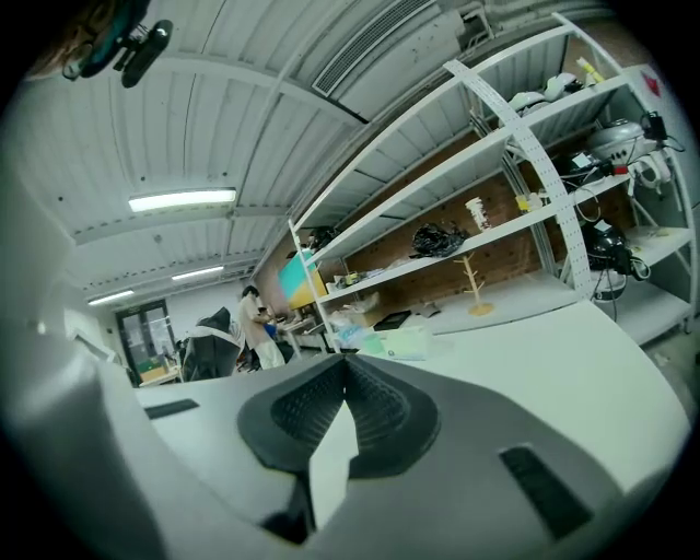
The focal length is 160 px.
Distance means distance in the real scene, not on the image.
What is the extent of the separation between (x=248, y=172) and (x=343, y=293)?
2.058 meters

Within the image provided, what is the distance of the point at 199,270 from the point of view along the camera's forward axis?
120.44 inches

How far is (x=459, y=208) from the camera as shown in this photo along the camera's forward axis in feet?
3.967

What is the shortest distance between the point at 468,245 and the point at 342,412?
35.05 inches

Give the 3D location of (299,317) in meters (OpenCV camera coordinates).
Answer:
(-0.878, 0.741, 2.864)

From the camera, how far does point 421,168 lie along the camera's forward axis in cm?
132.6

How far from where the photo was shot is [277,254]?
375.8 centimetres

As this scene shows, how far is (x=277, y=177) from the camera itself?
2.163 metres

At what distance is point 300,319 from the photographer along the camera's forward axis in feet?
9.402

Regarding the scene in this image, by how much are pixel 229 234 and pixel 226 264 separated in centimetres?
111.2

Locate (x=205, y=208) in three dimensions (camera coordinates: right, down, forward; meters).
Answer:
(-2.172, -1.038, 1.950)

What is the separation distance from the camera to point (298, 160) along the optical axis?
2.004 meters

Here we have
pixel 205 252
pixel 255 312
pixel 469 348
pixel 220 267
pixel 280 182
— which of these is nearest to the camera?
pixel 469 348

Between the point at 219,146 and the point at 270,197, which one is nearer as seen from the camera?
the point at 219,146

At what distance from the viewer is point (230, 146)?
1324 mm

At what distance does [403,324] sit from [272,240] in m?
3.611

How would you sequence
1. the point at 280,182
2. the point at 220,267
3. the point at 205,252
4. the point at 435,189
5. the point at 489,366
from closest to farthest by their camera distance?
the point at 489,366, the point at 435,189, the point at 280,182, the point at 205,252, the point at 220,267

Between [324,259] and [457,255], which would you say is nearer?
[457,255]

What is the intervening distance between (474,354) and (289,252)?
11.367ft

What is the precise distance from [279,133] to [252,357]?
3083mm

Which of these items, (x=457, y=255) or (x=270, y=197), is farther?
(x=270, y=197)

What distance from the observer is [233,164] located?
158.2 centimetres

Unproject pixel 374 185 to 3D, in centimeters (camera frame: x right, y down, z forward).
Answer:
(26.4, -90.8, 151.7)
